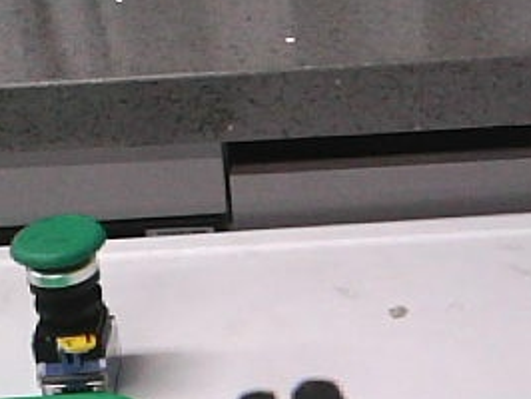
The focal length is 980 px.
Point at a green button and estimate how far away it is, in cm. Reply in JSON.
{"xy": [56, 244], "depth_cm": 39.8}
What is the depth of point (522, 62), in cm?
51.2
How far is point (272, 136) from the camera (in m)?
0.528
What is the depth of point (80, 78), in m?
0.517
